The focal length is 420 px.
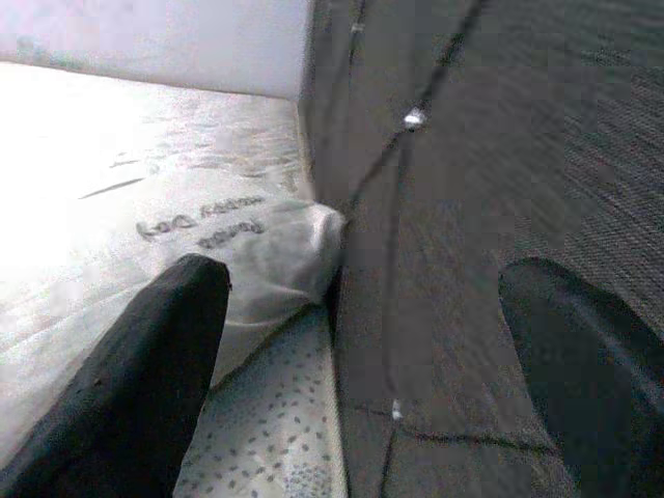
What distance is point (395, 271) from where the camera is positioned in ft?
1.11

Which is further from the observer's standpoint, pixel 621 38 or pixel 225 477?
pixel 225 477

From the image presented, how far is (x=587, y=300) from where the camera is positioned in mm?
76

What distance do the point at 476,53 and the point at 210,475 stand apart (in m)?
0.42

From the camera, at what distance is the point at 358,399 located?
0.41 m

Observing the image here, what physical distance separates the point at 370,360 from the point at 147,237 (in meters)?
0.25

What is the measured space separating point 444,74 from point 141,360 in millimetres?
271

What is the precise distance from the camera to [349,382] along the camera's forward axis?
17.82 inches

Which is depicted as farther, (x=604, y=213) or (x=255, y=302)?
(x=255, y=302)

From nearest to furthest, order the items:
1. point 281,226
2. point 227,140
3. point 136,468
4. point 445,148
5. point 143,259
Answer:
point 136,468, point 445,148, point 143,259, point 281,226, point 227,140

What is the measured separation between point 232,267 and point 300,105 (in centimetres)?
92.1

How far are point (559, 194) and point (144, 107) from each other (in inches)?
46.34

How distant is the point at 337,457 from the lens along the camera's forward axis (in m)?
0.44

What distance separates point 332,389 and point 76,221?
33.4 cm

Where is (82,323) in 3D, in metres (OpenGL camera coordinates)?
(-0.205, -0.064, -0.346)

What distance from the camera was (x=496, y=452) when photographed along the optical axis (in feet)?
0.62

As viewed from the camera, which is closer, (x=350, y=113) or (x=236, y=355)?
(x=236, y=355)

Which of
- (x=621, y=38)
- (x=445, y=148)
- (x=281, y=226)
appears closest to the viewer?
(x=621, y=38)

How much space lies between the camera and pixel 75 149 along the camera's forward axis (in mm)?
890

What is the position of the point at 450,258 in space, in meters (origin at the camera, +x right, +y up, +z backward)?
(0.068, -0.008, -0.247)

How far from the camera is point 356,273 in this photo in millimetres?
468

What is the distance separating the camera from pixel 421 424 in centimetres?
26.8

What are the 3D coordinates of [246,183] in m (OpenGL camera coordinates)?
(-0.115, 0.082, -0.561)
